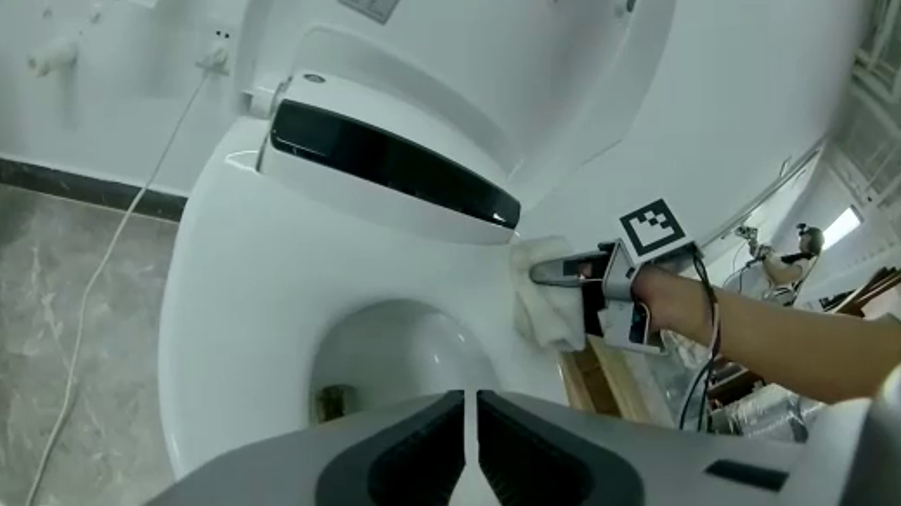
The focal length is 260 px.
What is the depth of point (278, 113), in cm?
15.3
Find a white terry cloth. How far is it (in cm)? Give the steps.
Location: (546, 312)
Endpoints: (515, 297), (580, 293)
Apparent span = sqrt((580 - 515)**2 + (297 - 293)**2) = 65 px
Physical span ~ 8.4 cm
Distance = focal length * physical span / apparent span = 260 * 8.4 / 65 = 33.6 cm
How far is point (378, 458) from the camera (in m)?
0.058
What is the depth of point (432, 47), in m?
0.214
